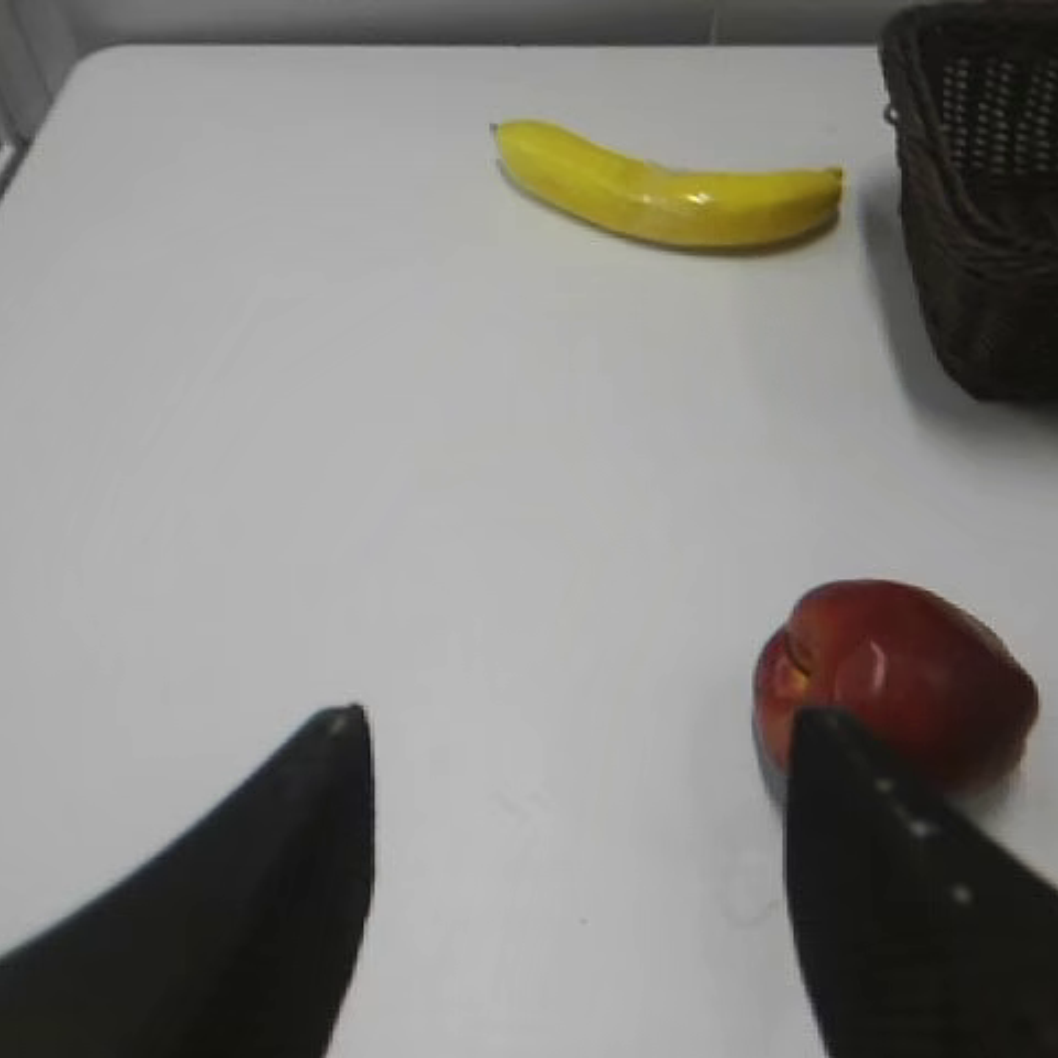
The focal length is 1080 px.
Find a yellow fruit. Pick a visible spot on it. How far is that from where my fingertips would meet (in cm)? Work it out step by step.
Where the fingertips would meet: pixel (581, 789), depth ≈ 12.0 cm
Yellow fruit: pixel (675, 208), depth ≈ 52.5 cm
Ahead = object depth - fingertip depth = 52.5 - 12.0 = 40.5 cm
Right of the fingertips ≈ 5.3 cm
Down from the fingertips ≈ -17.2 cm
Straight-line distance = sqrt(ahead^2 + right^2 + down^2) = sqrt(40.5^2 + 5.3^2 + (-17.2)^2) = 44.3 cm
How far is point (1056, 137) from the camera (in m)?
0.527
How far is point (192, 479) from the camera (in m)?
0.458
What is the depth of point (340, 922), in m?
0.105
